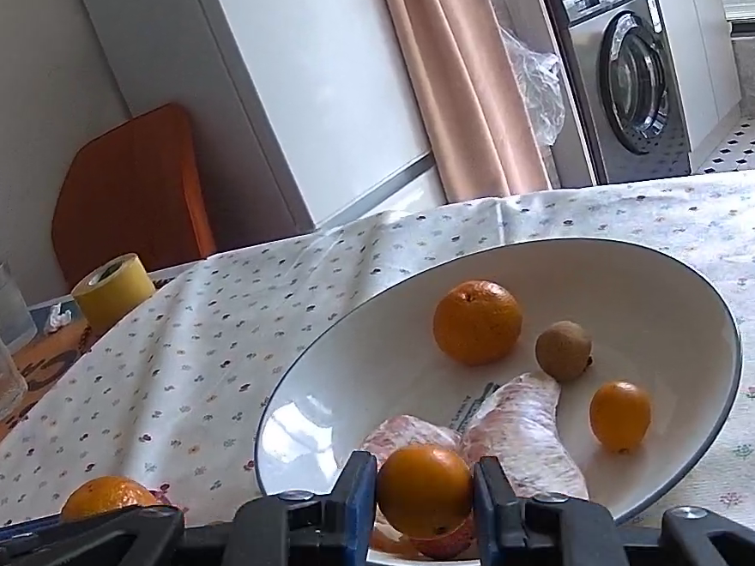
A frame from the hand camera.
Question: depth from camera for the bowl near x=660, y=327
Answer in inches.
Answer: The depth is 10.5 inches.

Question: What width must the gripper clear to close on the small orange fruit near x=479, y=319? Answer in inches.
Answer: I'd estimate 1.6 inches.

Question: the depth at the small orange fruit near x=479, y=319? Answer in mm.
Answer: That's 300 millimeters.

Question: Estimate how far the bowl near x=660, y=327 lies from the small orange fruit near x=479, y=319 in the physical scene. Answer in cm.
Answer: Close to 8.4 centimeters.

